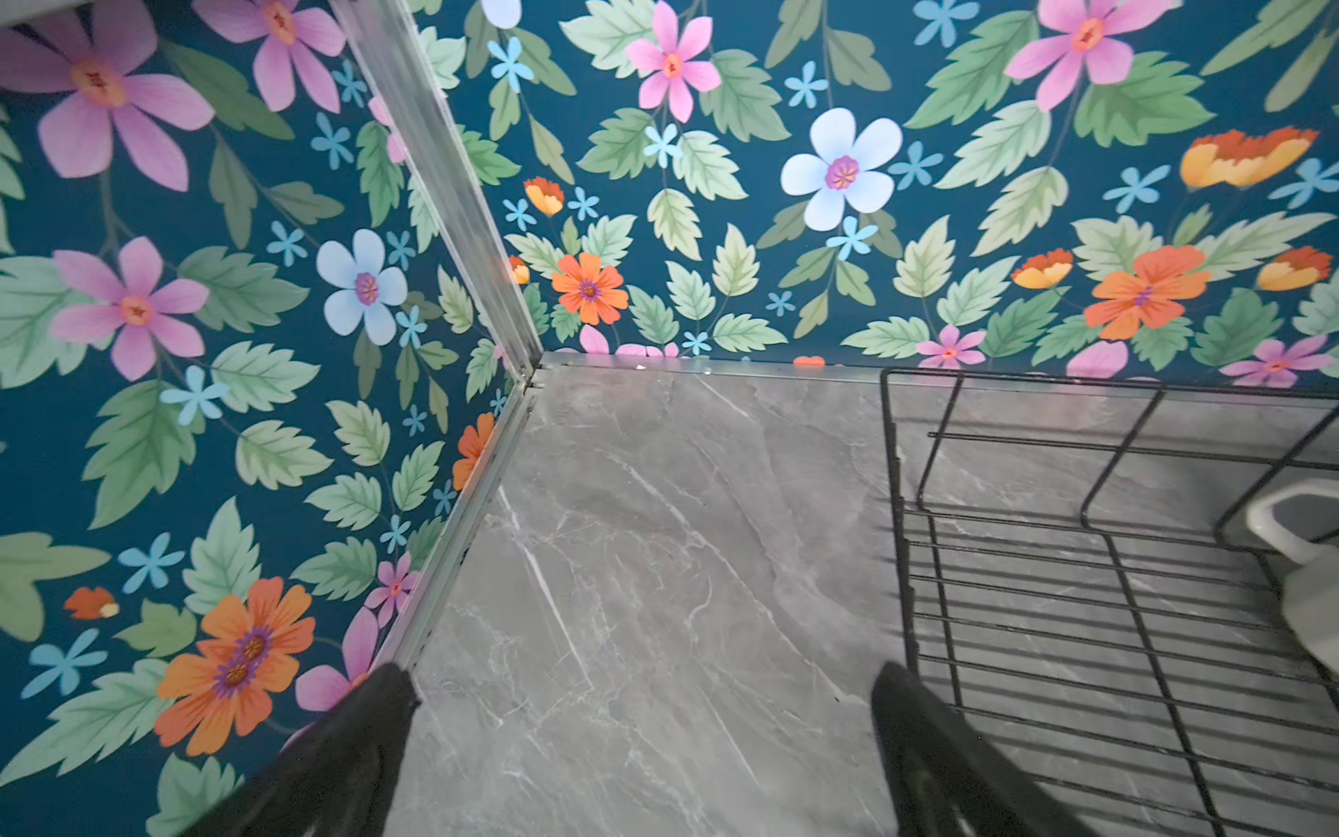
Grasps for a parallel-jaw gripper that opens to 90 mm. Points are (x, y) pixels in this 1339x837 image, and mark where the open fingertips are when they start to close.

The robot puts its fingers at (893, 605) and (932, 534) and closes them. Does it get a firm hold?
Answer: No

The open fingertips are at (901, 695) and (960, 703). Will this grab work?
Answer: No

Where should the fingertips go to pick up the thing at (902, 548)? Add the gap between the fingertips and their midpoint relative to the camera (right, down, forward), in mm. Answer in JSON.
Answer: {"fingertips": [[876, 536], [925, 537]], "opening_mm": 34, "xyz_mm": [192, 82, 354]}

